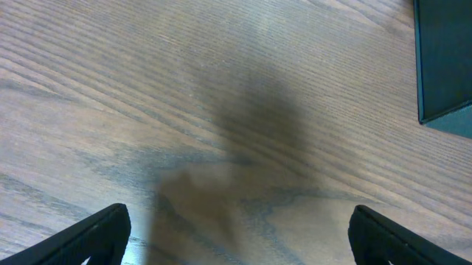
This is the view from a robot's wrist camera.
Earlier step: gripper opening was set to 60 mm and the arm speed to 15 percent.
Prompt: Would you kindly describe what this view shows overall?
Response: The camera looks down at a surface with a visible wood grain and soft shadows across it. Two dark gripper fingertips reach in from the bottom edge, and part of a dark, straight-edged item shows at the upper right. The middle of the surface is clear.

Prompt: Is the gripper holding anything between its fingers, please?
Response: No, it isn't.

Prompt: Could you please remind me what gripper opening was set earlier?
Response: 60 mm

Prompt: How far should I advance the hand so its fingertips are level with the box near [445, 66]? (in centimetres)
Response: 15 cm

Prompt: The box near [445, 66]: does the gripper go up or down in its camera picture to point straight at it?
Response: Up

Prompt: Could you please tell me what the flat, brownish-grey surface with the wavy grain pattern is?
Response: It is a wooden or wood-look tabletop.

